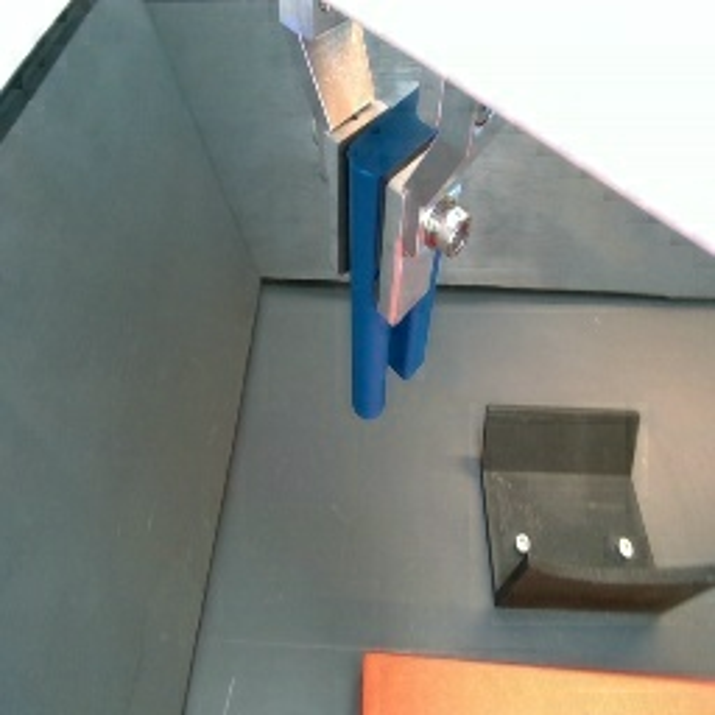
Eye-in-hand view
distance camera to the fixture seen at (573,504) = 33.7 cm
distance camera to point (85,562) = 25.7 cm
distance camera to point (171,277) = 35.7 cm
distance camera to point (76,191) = 31.2 cm
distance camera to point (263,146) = 42.5 cm
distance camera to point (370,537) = 33.4 cm
